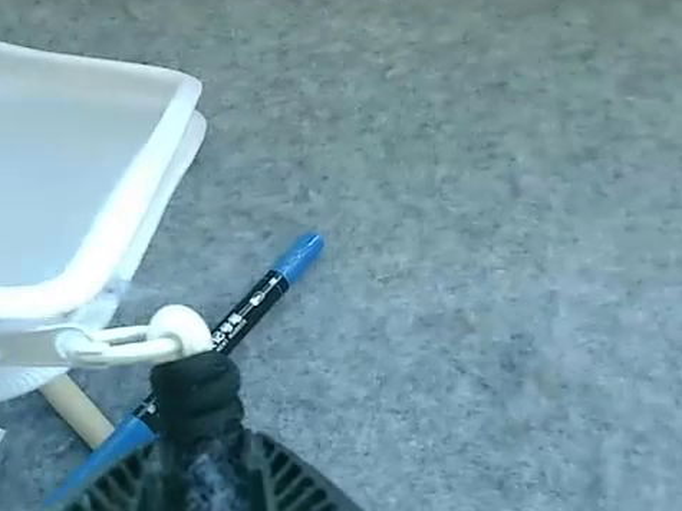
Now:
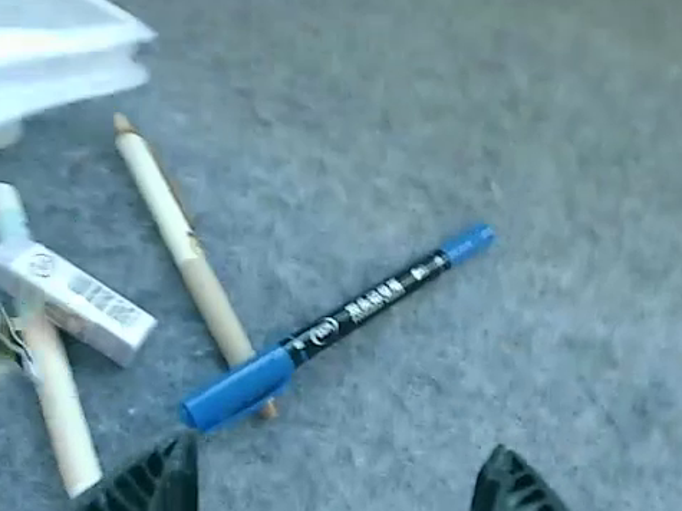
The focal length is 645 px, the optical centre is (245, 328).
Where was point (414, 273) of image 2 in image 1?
[252, 301]
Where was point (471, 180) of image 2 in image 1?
[288, 193]
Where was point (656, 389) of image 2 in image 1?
[518, 341]
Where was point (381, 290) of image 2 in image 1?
[223, 328]
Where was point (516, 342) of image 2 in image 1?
[372, 337]
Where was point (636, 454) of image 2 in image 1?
[514, 410]
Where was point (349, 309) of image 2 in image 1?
hidden
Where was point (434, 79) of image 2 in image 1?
[230, 110]
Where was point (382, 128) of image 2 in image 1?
[192, 170]
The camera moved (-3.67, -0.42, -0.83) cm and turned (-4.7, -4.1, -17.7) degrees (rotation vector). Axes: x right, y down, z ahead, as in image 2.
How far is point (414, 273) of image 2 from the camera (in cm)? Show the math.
Same point in image 1: (252, 301)
Lens distortion: small
Corrected for the turn = (252, 301) rotated by (4.7, 4.1, 17.7) degrees = (314, 259)
Shift in x = 314 - 414 = -100 px
Pixels from centre = 314 - 245 = 69 px
Depth = (focal length × move right - pixels from centre × move ahead) / shift = (645 × (-3.67) - 69 × (-0.83)) / (-100) = (-2367.15 - (-57.27)) / (-100) = -2309.88 / (-100) = 23.1 cm
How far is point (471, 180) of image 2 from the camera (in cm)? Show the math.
Same point in image 1: (288, 193)
Lens distortion: small
Corrected for the turn = (288, 193) rotated by (4.7, 4.1, 17.7) degrees = (384, 163)
Shift in x = 384 - 471 = -87 px
Pixels from centre = 384 - 245 = 139 px
Depth = (focal length × move right - pixels from centre × move ahead) / shift = (645 × (-3.67) - 139 × (-0.83)) / (-87) = (-2367.15 - (-115.37)) / (-87) = -2251.78 / (-87) = 25.9 cm
